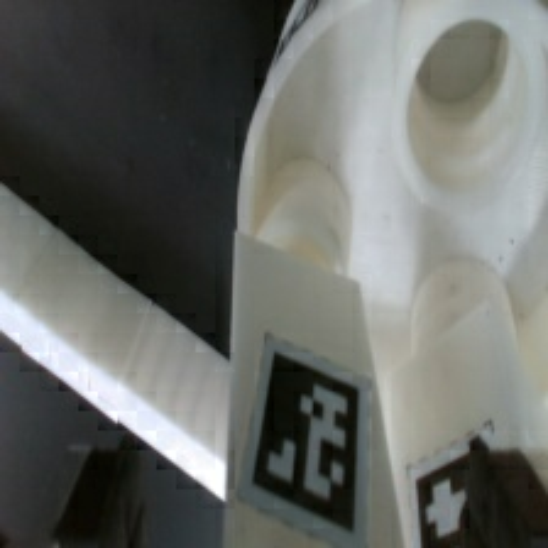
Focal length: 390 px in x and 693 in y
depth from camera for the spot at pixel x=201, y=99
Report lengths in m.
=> around 0.146 metres
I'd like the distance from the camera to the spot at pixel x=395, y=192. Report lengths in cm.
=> around 13.0 centimetres
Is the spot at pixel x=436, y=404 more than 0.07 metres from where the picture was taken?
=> yes
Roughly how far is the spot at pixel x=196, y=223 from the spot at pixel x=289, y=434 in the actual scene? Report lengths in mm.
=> around 100 millimetres
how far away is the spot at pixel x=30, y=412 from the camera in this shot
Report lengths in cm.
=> around 29.0 centimetres
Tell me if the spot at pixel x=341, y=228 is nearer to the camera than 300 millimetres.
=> yes
